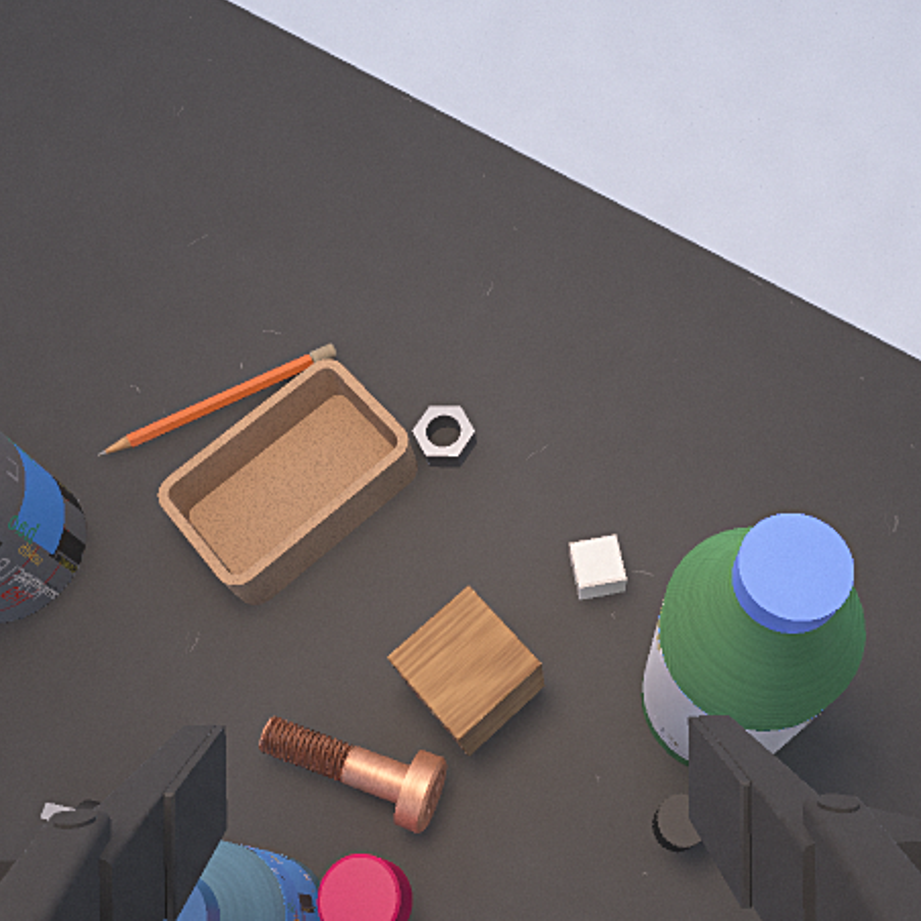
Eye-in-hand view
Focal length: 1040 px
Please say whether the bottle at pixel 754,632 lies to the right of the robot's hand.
Yes.
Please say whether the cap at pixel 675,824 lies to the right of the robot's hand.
Yes.
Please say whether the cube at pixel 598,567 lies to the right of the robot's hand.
Yes.
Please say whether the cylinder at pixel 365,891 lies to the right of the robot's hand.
No.
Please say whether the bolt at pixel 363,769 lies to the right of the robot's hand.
No.
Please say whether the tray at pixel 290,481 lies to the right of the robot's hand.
No.
